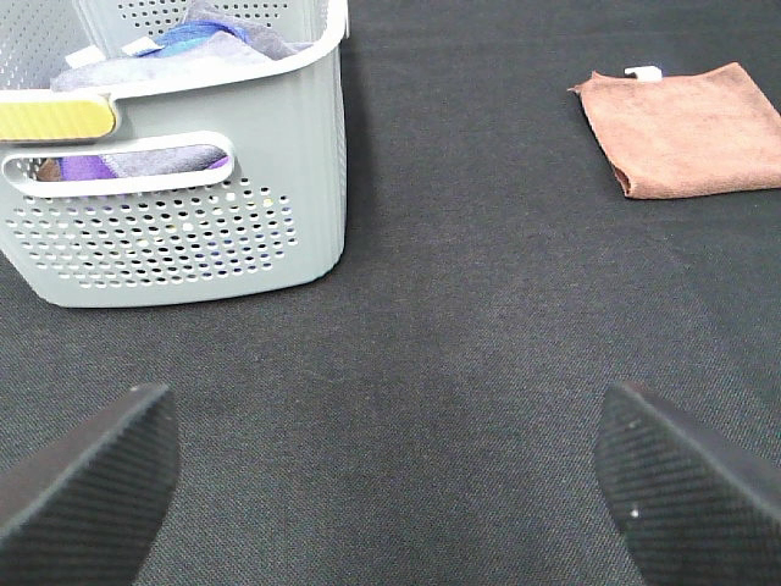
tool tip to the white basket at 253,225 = 27.0 cm
